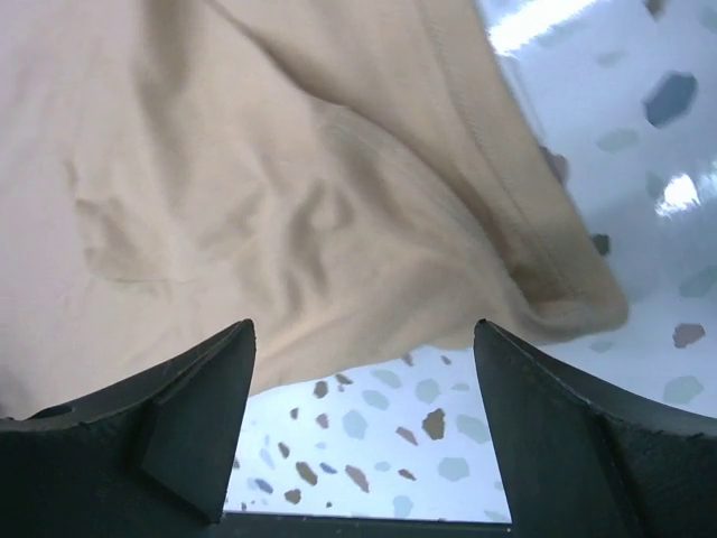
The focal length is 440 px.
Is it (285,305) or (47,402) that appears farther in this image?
(47,402)

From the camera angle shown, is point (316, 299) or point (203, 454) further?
point (316, 299)

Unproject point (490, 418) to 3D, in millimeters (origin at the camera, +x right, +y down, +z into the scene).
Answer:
(36, 42, 131)

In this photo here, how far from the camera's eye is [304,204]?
20.9 cm

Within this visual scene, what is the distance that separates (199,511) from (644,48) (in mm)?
177

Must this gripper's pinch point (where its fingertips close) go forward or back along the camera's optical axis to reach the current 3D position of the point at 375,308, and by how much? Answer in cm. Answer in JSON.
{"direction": "forward", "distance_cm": 6.4}

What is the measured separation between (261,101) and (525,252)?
0.133m

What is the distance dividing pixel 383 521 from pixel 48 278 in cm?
30.9

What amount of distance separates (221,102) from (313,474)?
228 millimetres

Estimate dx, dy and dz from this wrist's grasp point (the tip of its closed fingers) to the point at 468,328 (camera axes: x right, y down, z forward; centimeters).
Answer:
(4.6, 0.5, 4.4)

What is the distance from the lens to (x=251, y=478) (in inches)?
12.58

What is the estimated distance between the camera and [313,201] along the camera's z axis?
0.206m

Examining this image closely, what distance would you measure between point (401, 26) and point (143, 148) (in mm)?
160

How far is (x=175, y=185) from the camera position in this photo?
24.2cm

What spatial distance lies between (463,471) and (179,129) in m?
0.230

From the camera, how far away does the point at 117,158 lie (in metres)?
0.255

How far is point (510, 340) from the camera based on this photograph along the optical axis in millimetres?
119

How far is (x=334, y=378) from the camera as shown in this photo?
0.243 meters

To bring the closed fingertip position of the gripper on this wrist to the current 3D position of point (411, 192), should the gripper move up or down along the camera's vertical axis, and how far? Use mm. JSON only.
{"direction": "up", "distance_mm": 52}

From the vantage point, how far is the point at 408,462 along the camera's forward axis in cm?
24.3

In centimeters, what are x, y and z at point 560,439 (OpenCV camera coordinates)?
(3.7, 3.1, 8.3)

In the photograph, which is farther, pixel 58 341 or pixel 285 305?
pixel 58 341

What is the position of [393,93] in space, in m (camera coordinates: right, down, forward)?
(0.010, -0.071, 0.171)

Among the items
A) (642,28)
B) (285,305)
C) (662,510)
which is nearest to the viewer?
(662,510)

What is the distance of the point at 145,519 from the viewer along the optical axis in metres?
0.076

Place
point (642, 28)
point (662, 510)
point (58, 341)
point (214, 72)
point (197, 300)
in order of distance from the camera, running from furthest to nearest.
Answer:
point (58, 341), point (197, 300), point (214, 72), point (642, 28), point (662, 510)

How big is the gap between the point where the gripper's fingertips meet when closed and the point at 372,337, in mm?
73
